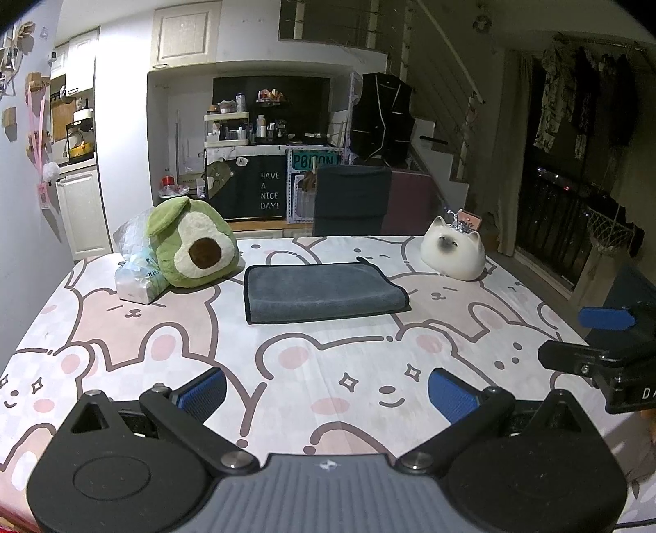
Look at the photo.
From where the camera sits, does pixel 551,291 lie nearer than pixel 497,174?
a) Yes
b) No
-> a)
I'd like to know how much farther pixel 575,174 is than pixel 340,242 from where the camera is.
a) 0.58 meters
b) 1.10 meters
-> b)
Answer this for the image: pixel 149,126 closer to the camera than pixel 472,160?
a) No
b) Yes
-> b)
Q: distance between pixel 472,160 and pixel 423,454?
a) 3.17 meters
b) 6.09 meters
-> a)
